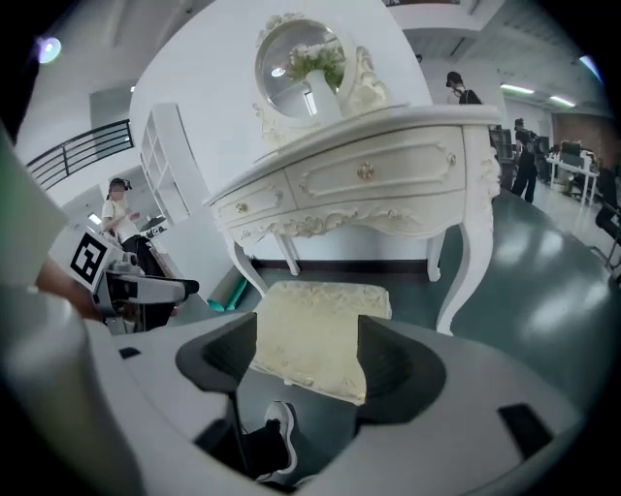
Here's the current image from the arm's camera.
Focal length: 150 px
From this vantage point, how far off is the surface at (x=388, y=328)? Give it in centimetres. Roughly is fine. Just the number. 6
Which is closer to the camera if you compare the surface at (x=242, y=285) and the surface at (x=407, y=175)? surface at (x=407, y=175)
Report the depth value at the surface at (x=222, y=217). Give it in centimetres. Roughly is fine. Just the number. 54
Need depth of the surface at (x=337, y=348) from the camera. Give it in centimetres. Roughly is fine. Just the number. 24
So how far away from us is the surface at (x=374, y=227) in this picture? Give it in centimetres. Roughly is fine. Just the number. 32
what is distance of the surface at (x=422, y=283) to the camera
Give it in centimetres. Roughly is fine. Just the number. 70
